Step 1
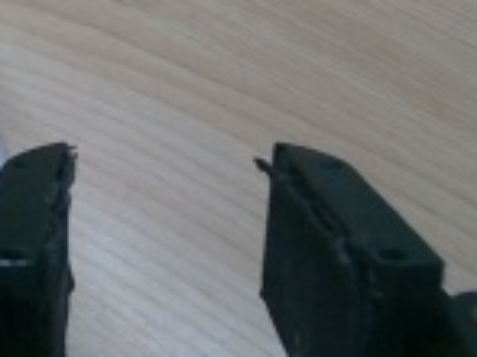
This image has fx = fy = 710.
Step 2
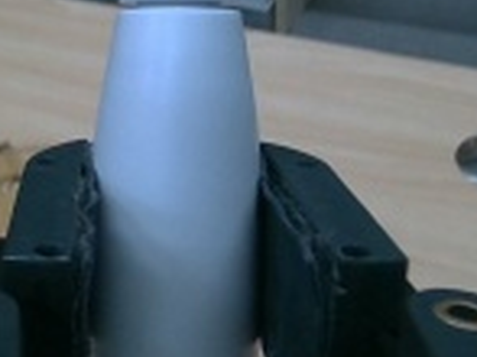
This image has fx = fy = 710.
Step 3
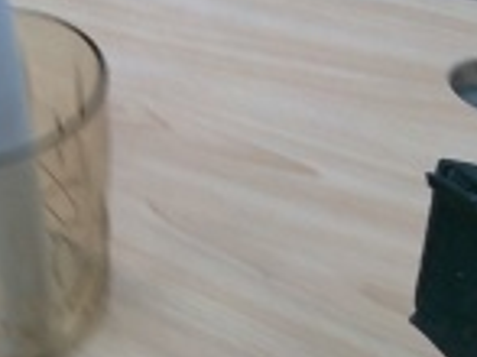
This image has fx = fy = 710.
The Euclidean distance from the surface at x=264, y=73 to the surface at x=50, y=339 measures 0.195 metres.
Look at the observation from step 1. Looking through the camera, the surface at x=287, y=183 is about 0.095 metres away.
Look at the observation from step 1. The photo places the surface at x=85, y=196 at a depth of 0.201 metres.
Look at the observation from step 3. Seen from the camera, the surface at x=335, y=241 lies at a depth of 0.292 metres.
